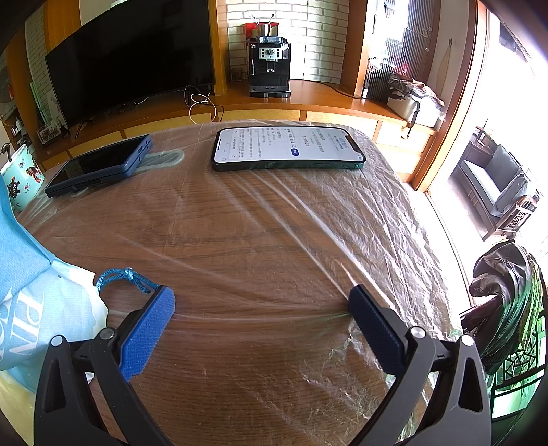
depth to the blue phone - 15.8 cm
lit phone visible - yes
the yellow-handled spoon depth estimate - no yellow-handled spoon in view
